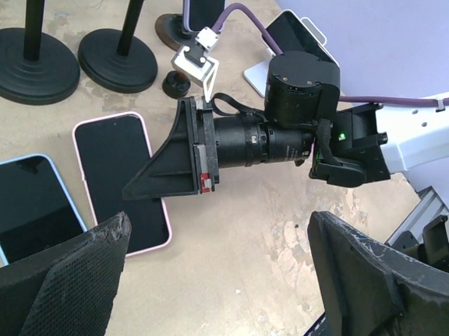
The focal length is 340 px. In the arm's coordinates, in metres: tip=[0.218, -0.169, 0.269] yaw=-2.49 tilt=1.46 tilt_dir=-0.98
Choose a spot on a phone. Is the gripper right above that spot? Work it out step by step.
Phone: at (30, 215)
Where the gripper would land: (108, 317)
Gap right in the image ~ -0.096 m
Gap up in the image ~ 0.082 m
Image right, in the arm's axes = (cos(yaw), sin(yaw)) = (cos(-2.49), sin(-2.49)) = (-0.795, -0.606)
Image up, in the arm's axes = (-sin(yaw), cos(yaw)) = (0.606, -0.795)
Move = gap right * image right + gap up * image up = -0.096 * (-0.795, -0.606) + 0.082 * (0.606, -0.795) = (0.126, -0.007) m
New position = tip + move = (0.218, -0.169) + (0.126, -0.007) = (0.344, -0.176) m
Length of the move = sqrt(0.126**2 + (-0.007)**2) = 0.126 m
Lined up (within 0.02 m)? 0.126 >= 0.02, so no
